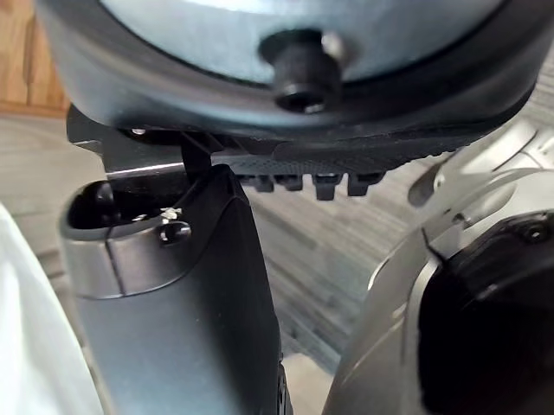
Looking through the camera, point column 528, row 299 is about 12 cm away.
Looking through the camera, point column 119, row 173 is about 6 cm away.
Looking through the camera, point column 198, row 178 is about 6 cm away.
